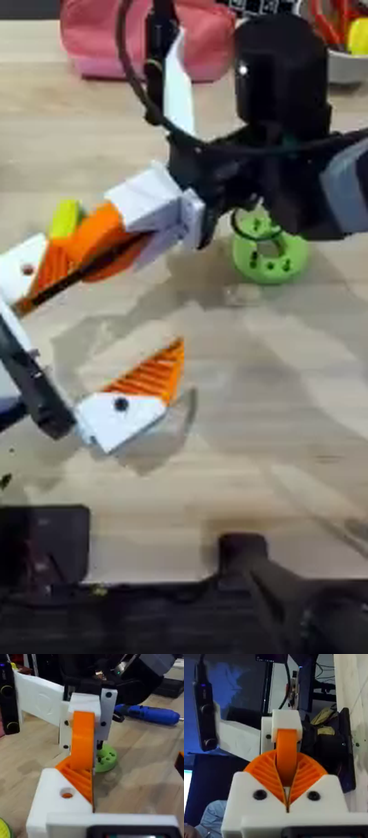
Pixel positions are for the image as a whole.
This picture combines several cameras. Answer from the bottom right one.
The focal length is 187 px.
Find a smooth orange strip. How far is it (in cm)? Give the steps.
Pixel: (287, 751)
Opposite edges: (286, 786), (287, 728)
Span in pixels = sqrt((287 - 286)^2 + (786 - 728)^2) = 58 px
Physical span ≈ 5.5 cm
Depth = focal length * physical span / span in pixels = 187 * 5.5 / 58 = 17.7 cm
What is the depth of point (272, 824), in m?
0.108
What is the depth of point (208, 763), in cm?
195.3
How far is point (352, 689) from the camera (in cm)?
45.0
